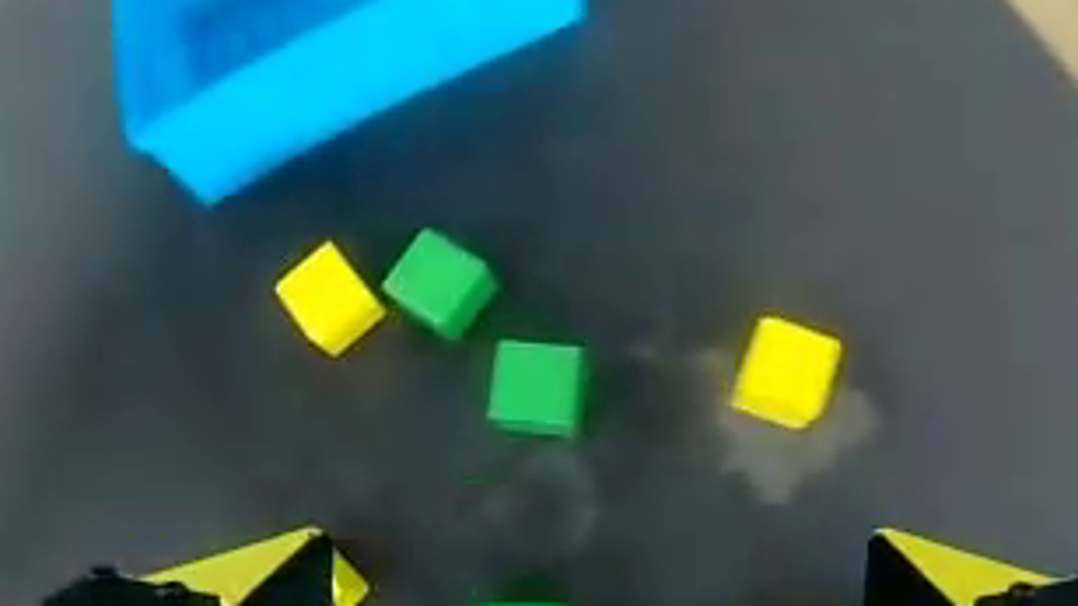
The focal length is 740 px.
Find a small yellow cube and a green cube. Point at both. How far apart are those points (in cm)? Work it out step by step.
Small yellow cube: pixel (785, 380), depth ≈ 26.0 cm
Green cube: pixel (435, 281), depth ≈ 28.1 cm
Gap across the image ≈ 13.5 cm
Depth gap = 28.1 − 26.0 = 2.1 cm
Total distance = √(gap across the image² + depth gap²) = √(13.5² + 2.1²) = 13.7 cm
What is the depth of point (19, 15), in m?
0.41
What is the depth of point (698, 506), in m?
0.27
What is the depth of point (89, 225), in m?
0.34
